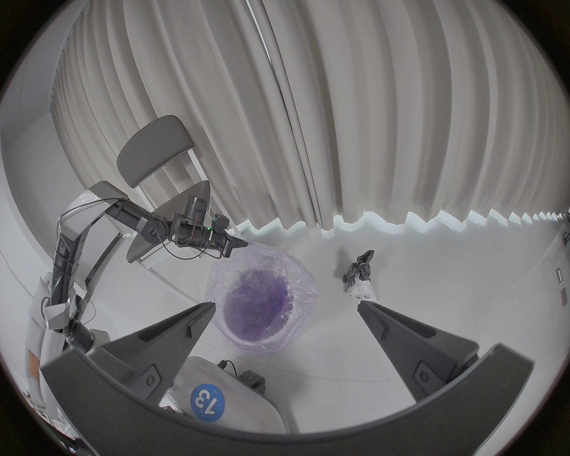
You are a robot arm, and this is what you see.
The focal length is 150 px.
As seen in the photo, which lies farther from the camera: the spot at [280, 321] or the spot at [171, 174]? The spot at [171, 174], it's more distant.
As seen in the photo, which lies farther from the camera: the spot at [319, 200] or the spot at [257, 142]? The spot at [319, 200], it's more distant.
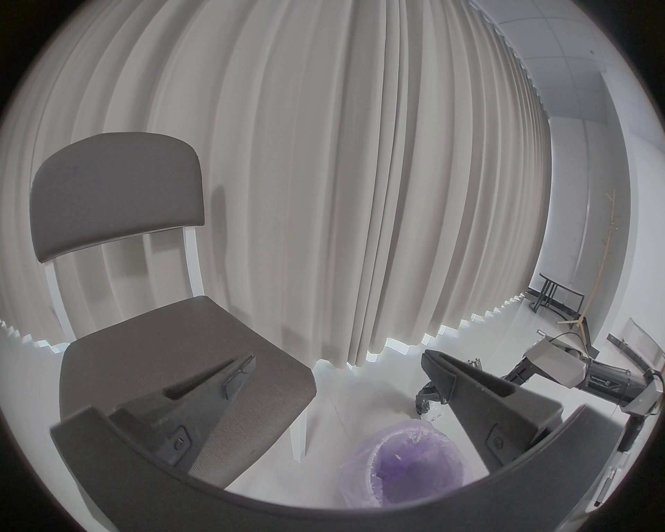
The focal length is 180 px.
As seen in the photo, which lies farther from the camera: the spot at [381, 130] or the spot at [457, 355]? The spot at [457, 355], it's more distant.
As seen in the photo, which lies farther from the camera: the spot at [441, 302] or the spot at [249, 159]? The spot at [441, 302], it's more distant.
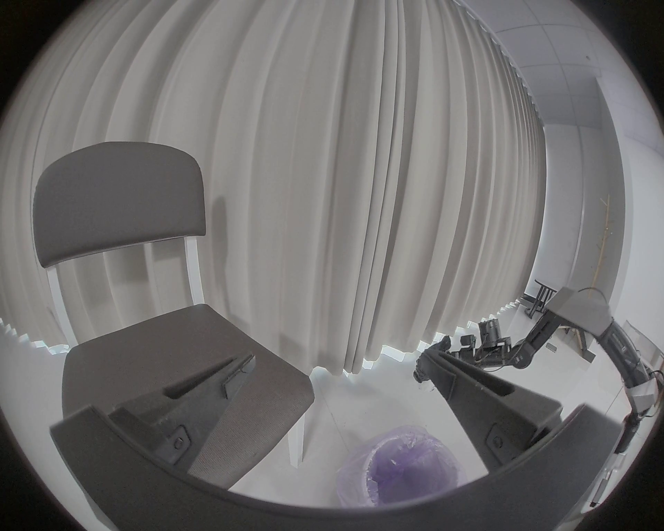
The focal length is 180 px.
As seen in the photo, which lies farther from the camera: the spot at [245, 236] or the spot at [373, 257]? The spot at [373, 257], it's more distant.
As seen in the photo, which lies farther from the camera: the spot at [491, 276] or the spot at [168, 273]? The spot at [491, 276], it's more distant.
